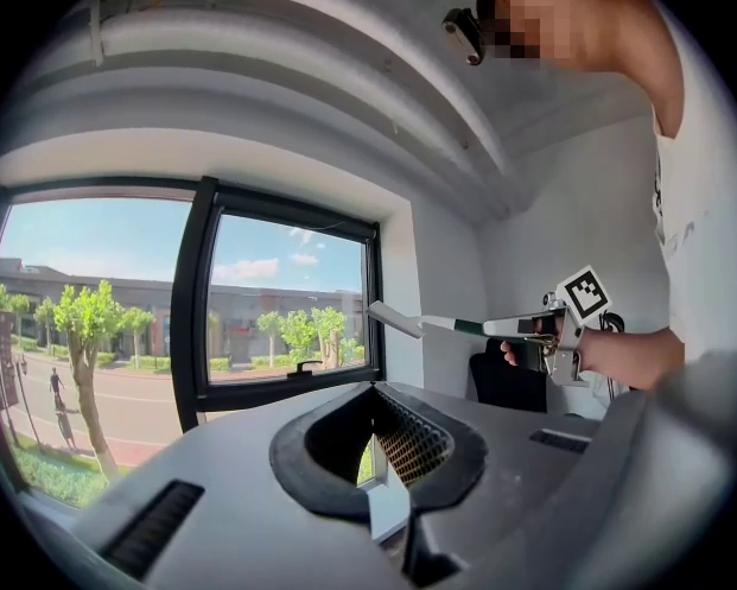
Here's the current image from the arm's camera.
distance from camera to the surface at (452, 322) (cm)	29.9
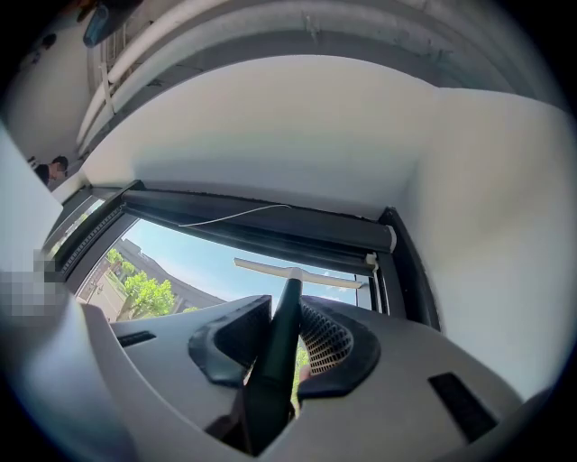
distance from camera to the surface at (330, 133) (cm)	20.6
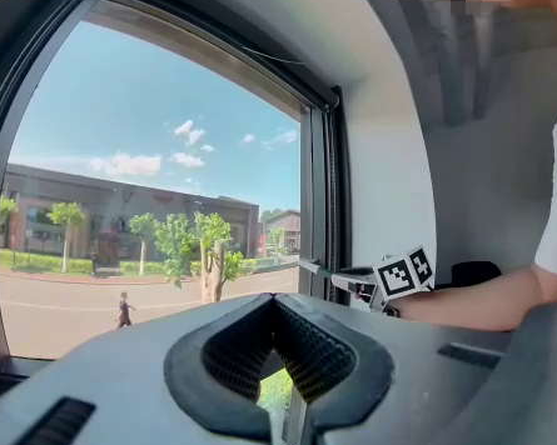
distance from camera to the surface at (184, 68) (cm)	32.2
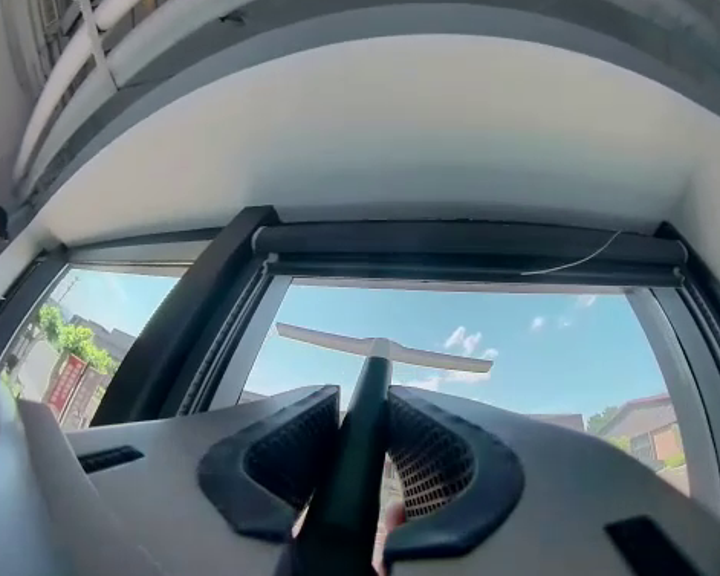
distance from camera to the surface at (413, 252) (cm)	32.3
